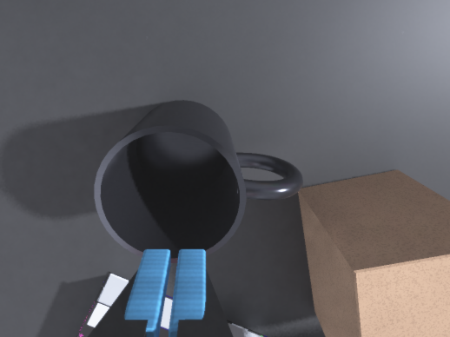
gripper lateral delta to the box near [380, 276]	right by 9.3 cm
nearest to gripper (the mug near [181, 181] | the spot at pixel [413, 223])	the mug near [181, 181]
the spot at pixel [46, 216] left-right relation to gripper	left
left/right shift for the spot at pixel [13, 300]	left by 15.4 cm
the box near [380, 276] camera distance	13.6 cm
tool tip to the spot at pixel [13, 300] along axis	12.1 cm
